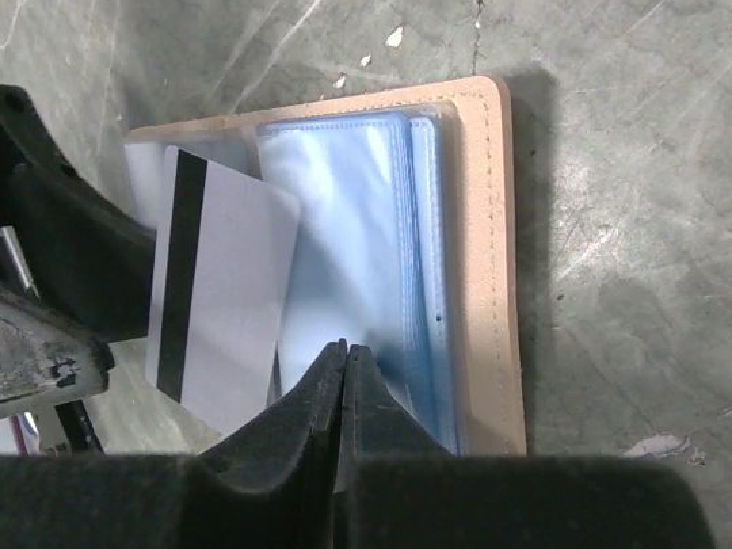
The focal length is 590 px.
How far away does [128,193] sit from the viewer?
255 millimetres

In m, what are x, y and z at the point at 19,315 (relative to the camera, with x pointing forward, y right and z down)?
(0.136, -0.080, 0.009)

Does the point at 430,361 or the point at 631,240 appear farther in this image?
the point at 430,361

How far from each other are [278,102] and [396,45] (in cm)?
4.7

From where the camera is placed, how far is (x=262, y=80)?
17.3 cm

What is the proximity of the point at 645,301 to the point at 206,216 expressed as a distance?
122 millimetres

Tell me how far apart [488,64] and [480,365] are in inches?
2.45

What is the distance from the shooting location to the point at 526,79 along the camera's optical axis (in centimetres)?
11.3

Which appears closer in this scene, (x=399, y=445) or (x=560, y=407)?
(x=399, y=445)

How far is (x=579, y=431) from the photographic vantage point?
0.393 feet

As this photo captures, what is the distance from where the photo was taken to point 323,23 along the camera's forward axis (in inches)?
5.91

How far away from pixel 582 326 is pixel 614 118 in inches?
1.55

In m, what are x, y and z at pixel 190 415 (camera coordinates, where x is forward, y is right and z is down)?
(0.256, -0.077, 0.062)

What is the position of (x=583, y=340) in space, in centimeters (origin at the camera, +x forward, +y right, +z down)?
(11.5, 4.3, 1.3)

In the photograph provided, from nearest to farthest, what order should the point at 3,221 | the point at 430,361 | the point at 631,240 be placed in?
the point at 631,240 → the point at 430,361 → the point at 3,221

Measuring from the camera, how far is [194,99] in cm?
20.1

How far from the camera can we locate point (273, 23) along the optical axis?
164mm

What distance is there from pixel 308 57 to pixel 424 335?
81 mm

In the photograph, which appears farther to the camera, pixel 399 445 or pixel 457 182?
pixel 457 182

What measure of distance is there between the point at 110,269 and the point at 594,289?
6.23 inches

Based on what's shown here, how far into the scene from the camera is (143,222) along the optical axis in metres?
0.225

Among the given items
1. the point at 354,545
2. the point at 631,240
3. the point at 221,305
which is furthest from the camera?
the point at 221,305

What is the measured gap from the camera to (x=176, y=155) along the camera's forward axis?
0.178 m
